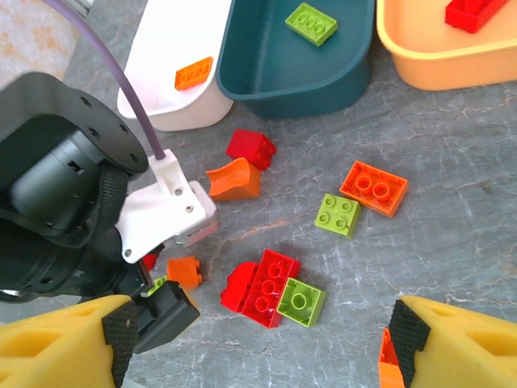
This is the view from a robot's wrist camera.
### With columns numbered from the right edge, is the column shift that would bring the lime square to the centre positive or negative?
positive

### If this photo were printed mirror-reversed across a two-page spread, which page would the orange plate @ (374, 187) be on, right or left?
left

